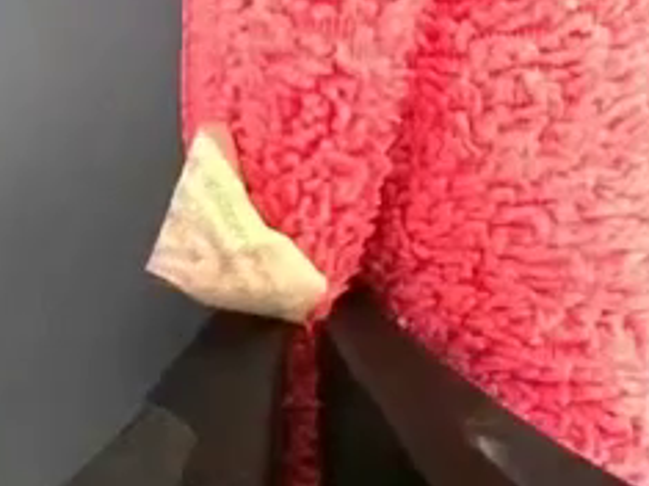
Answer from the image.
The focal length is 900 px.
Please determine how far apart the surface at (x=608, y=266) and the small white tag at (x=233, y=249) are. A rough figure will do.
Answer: roughly 4 centimetres
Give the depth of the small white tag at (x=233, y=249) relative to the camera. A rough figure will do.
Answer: roughly 9 centimetres
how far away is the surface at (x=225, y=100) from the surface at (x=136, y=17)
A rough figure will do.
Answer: roughly 2 centimetres
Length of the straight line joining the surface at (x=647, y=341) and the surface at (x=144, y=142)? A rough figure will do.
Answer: roughly 6 centimetres
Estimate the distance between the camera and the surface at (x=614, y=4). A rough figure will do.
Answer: roughly 9 centimetres
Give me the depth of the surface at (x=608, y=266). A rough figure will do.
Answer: roughly 10 centimetres
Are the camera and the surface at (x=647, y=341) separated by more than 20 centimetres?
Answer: no
